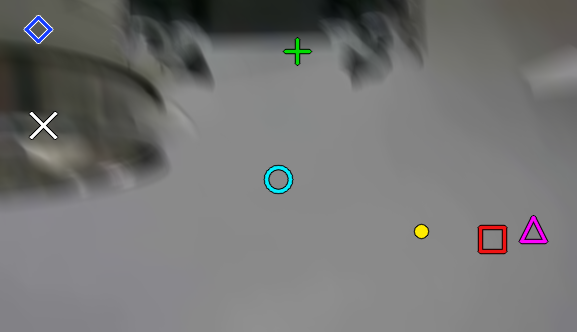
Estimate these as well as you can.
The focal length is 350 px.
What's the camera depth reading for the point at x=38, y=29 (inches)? 10.8 in.
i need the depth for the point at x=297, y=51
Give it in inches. 27.9 in.
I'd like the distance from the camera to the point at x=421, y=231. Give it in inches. 26.8 in.
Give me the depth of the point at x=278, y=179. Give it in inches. 27.2 in.
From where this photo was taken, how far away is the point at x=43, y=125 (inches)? 10.2 in.
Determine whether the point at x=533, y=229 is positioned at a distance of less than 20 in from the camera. No.
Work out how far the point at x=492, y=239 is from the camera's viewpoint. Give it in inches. 26.8 in.
